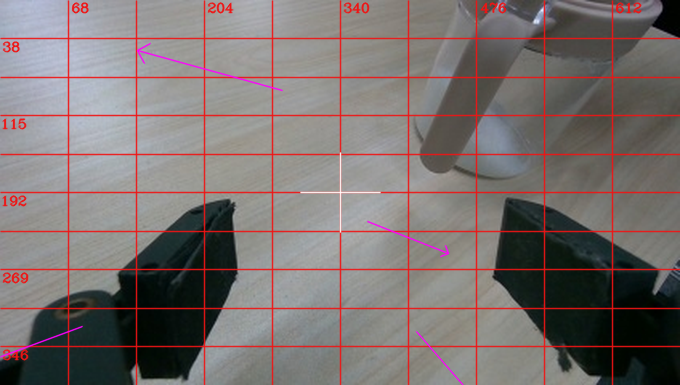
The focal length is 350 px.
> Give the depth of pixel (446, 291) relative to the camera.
0.15 m
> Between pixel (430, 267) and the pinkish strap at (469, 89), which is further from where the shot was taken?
Pixel (430, 267)
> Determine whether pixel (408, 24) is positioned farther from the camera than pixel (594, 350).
Yes
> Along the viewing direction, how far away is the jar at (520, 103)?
0.16 m
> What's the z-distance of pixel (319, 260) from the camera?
0.15 m
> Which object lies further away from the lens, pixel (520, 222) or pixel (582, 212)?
Pixel (582, 212)
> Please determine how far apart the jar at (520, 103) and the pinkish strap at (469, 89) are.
0.04 m
